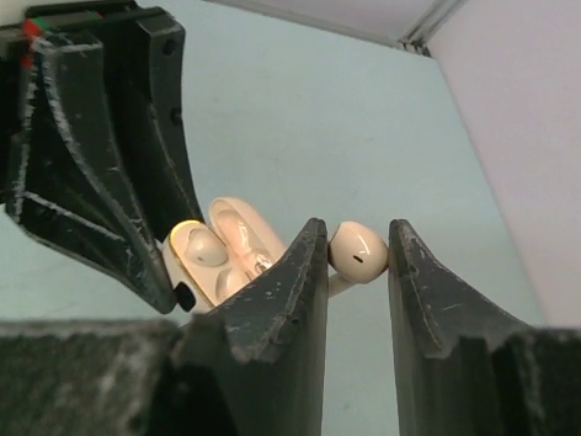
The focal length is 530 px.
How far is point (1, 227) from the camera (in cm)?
44.8
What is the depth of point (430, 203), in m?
0.78
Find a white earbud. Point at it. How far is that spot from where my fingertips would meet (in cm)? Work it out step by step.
Where the fingertips would meet: at (357, 231), depth ~ 14.9 cm
White earbud: at (357, 251), depth ~ 14.8 cm
Ahead = object depth - fingertip depth = 14.8 - 14.9 = -0.1 cm
Right of the fingertips ~ 0.0 cm
Down from the fingertips ~ 0.6 cm
Distance = sqrt(ahead**2 + right**2 + down**2) = sqrt((-0.1)**2 + 0.0**2 + 0.6**2) = 0.6 cm
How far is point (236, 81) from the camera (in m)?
0.69
